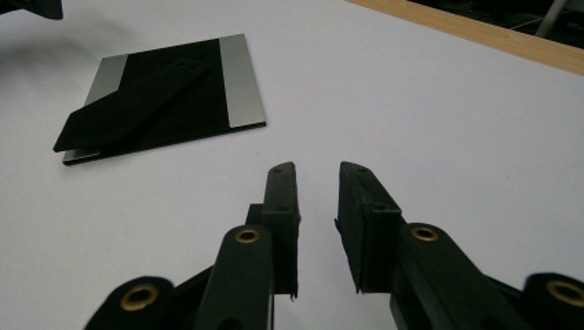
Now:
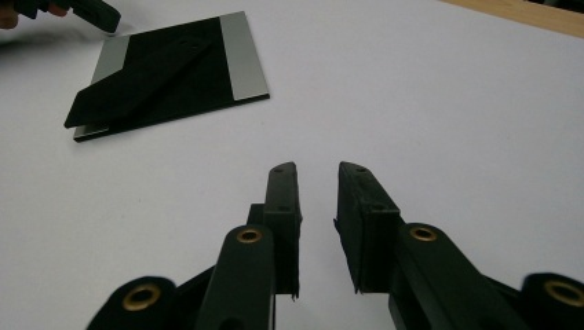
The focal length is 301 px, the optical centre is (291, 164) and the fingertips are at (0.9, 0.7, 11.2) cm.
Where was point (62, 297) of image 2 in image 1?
out of view
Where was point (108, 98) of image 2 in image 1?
[100, 121]
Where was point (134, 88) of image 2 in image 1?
[128, 111]
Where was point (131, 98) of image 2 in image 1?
[125, 121]
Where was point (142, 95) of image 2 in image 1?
[136, 119]
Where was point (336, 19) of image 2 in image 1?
[336, 46]
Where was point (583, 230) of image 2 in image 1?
out of view
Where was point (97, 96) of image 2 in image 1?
[89, 119]
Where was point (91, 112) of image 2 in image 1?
[83, 134]
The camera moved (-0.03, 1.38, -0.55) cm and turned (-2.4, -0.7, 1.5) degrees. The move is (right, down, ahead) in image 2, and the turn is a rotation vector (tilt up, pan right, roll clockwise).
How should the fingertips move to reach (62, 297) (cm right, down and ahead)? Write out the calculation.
Same point in image 1: out of view, so can't triangulate
Estimated depth ≈ 16.0 cm
Right of the camera ≈ -12.3 cm
Down from the camera ≈ 7.2 cm
From the fingertips = (right, down, depth) - fingertips = (-12.3, 7.2, 16.0) - (0.9, 0.7, 11.2) = (-13.2, 6.5, 4.8) cm
Between the fingers? no
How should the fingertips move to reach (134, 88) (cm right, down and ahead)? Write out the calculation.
Same point in image 1: (128, 111)
Lens distortion: small
Corrected for the turn = (128, 111) rotated by (2.4, 0.7, -1.5) degrees = (130, 103)
Shift in y = 103 - 88 = 15 px
Pixels from centre = 103 - 164 = -61 px
Depth = (focal length * move down - pixels from centre * move ahead) / shift = (301 * 1.38 - (-61) * (-0.55)) / 15 = (415.38 - 33.55) / 15 = 381.83 / 15 = 25.5 cm
Right of the camera ≈ -13.5 cm
Down from the camera ≈ -6.5 cm
From the fingertips = (right, down, depth) - fingertips = (-13.5, -6.5, 25.5) - (0.9, 0.7, 11.2) = (-14.4, -7.2, 14.3) cm
Between the fingers? no
